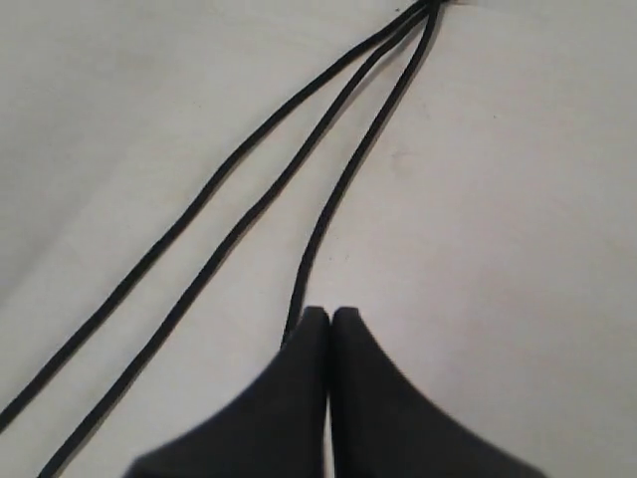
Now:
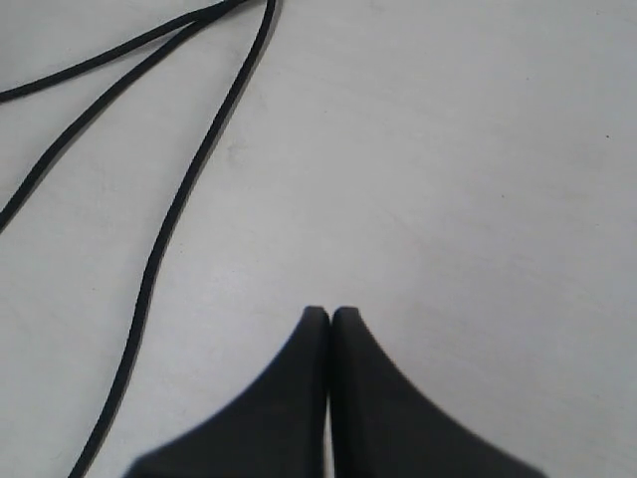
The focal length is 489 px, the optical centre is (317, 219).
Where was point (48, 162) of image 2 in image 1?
[223, 171]
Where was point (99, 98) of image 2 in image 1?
[269, 114]
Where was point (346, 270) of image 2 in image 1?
[532, 279]
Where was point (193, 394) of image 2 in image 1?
hidden
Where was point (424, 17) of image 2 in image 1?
[596, 24]
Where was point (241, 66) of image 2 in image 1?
[403, 79]
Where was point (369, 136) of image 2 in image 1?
[546, 141]
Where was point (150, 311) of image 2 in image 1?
hidden
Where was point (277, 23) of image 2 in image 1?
[438, 39]
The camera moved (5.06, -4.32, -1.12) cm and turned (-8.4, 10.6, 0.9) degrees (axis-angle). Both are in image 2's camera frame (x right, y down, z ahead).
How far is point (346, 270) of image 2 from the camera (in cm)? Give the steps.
In image 1: (532, 279)
Lens distortion: small
With the camera's turn undone = (532, 279) rotated by (8.4, -10.6, -0.9) degrees = (430, 203)
Disparity in x = 430 − 346 = 84 px
Pixels from centre = 430 − 317 = 113 px
Depth = (focal length × move right − pixels from centre × move ahead) / disparity = (489 × 5.06 − 113 × (-1.12)) / 84 = (2474.34 − (-126.56)) / 84 = 2600.9 / 84 = 31.0 cm
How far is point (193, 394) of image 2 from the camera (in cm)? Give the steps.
In image 1: hidden, so can't triangulate
Depth ≈ 29.2 cm
